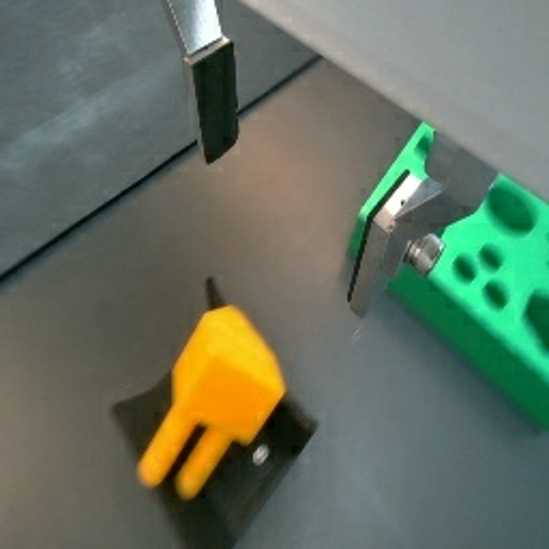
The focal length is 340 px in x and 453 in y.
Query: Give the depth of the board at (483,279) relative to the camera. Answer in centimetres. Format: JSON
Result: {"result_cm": 31.7}
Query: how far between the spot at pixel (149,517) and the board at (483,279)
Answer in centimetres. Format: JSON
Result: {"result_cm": 33.7}
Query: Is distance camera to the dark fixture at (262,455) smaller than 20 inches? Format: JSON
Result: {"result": true}
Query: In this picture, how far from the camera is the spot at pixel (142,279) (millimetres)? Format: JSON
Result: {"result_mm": 348}
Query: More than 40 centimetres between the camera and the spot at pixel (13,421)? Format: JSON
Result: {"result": false}
